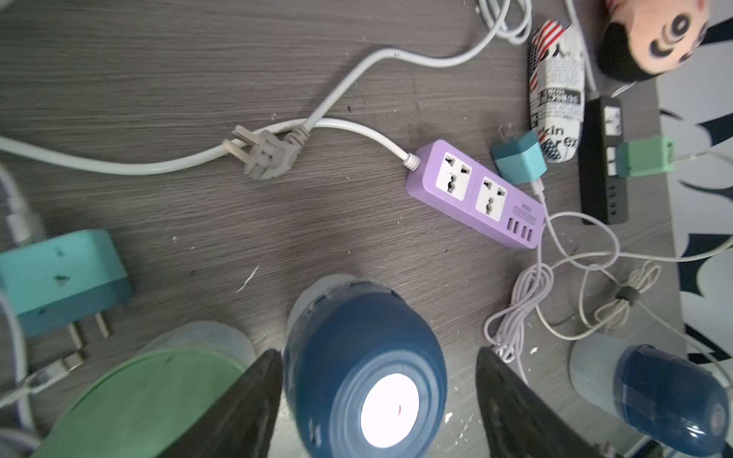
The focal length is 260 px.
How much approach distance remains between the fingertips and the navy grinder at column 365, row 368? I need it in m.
0.011 meters in the pointing direction.
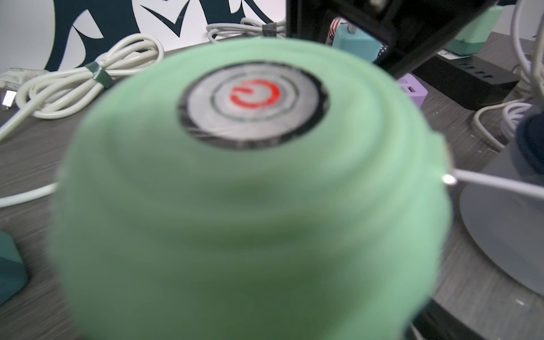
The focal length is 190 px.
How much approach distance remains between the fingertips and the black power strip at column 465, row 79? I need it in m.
0.180 meters in the pointing direction.
